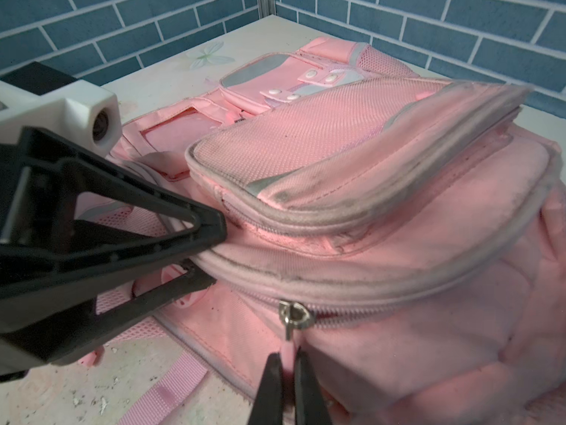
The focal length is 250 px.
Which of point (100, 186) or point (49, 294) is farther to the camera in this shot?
point (100, 186)

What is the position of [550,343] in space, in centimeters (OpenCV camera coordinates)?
(13.6, 6.2, 12.4)

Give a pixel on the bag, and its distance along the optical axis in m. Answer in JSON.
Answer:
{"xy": [405, 258], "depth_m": 0.100}

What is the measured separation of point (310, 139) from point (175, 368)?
186 millimetres

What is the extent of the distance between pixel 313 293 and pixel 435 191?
0.078m

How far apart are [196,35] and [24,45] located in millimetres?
310

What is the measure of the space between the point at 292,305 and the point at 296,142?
0.089 m

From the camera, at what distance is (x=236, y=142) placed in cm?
15.0

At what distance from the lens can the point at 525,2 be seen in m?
0.325

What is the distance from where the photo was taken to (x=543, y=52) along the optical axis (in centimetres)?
33.3

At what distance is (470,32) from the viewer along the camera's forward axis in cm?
38.2

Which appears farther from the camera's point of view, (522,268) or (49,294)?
(522,268)

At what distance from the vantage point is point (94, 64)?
1.670ft

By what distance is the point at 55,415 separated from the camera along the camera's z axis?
180 millimetres

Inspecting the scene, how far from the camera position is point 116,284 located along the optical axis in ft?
0.312

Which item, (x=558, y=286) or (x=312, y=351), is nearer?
(x=312, y=351)

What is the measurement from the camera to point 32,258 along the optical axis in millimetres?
76

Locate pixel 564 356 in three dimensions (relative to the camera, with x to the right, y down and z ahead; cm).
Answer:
(13.9, 6.6, 12.0)

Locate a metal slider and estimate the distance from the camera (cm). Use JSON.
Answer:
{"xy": [294, 316], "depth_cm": 9.0}
